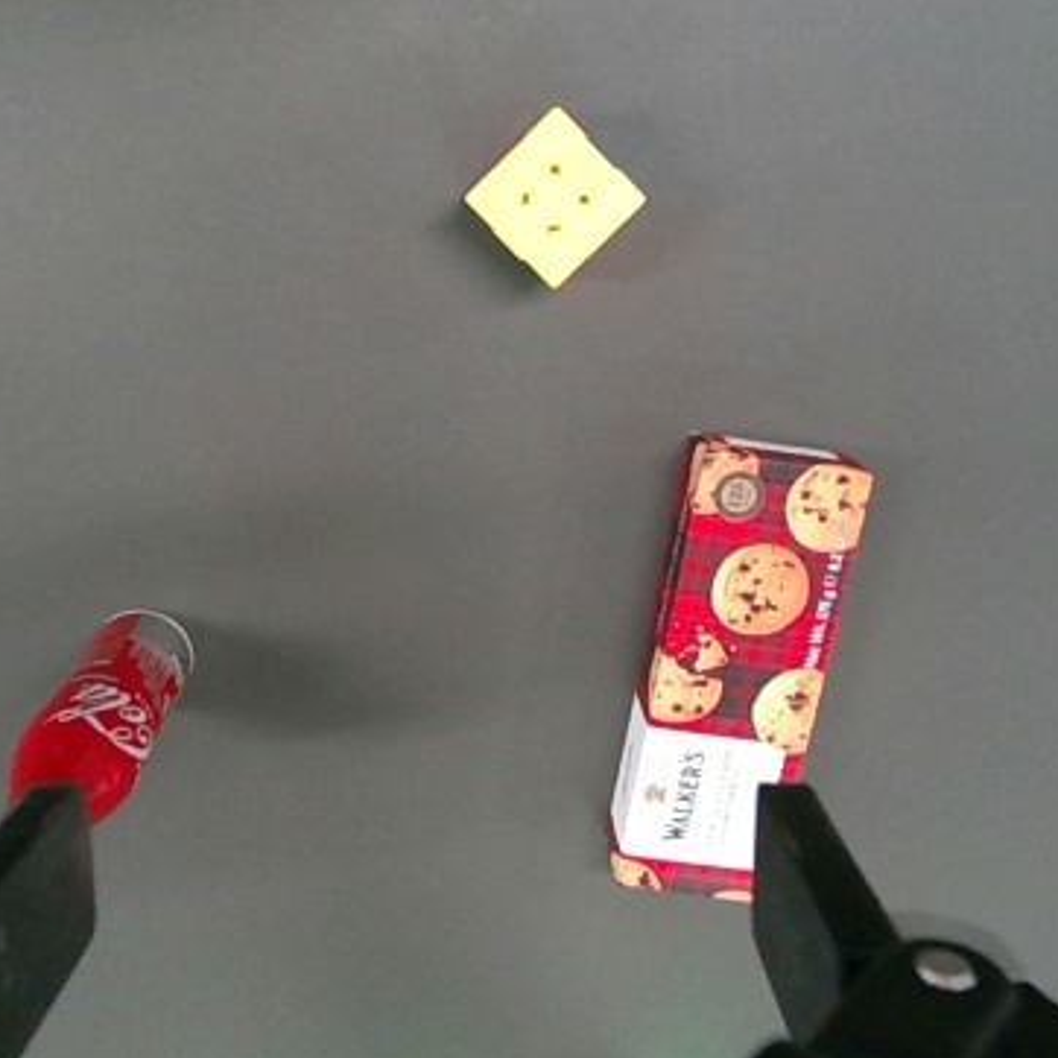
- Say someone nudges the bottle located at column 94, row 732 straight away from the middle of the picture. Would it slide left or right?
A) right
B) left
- B)
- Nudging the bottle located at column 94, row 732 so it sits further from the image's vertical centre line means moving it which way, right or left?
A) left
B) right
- A)
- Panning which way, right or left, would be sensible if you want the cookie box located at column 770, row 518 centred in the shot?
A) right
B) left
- A)
